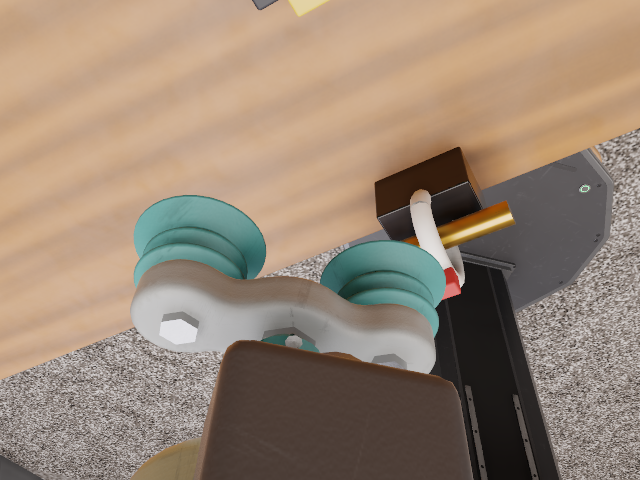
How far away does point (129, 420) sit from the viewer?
2.265 m

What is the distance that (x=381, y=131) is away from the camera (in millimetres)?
497

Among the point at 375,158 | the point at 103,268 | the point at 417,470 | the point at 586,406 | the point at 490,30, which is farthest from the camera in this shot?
the point at 586,406

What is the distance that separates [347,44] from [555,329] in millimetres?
1619

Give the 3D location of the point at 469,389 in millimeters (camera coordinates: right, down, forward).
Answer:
(256, 256, 1032)

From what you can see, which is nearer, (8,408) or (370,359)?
(370,359)

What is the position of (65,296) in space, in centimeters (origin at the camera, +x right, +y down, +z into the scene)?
(-27.2, 6.0, 64.4)

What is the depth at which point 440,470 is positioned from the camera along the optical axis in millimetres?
69

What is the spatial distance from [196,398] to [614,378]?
1432mm

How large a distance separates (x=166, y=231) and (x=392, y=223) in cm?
37.3

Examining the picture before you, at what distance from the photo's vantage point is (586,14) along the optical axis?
0.428 metres

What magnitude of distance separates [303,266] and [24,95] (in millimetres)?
1242

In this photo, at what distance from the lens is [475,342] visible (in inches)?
44.19

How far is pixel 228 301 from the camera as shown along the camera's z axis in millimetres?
129

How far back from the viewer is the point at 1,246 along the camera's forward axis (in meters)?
0.598

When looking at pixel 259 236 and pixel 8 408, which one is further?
pixel 8 408

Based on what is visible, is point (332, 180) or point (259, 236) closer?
point (259, 236)

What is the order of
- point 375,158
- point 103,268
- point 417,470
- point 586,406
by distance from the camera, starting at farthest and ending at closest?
point 586,406
point 103,268
point 375,158
point 417,470

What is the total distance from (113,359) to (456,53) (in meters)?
1.833

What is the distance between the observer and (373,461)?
0.222ft

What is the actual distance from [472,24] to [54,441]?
8.072ft

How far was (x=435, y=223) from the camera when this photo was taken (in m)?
0.496

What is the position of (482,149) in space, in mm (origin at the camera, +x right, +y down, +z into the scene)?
(136, -76, 506)
